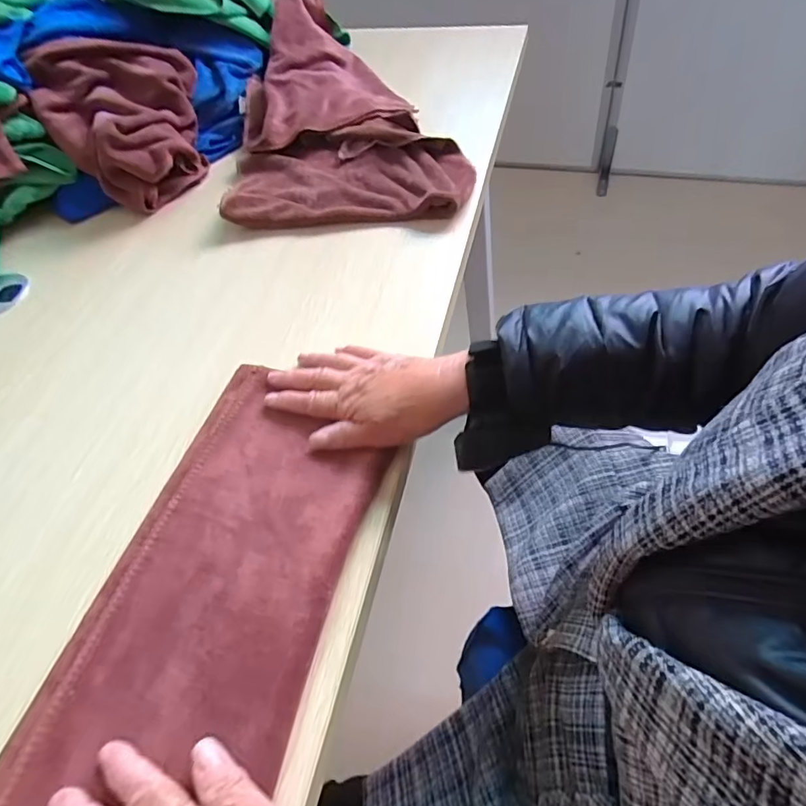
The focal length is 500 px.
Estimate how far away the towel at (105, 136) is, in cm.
64.1
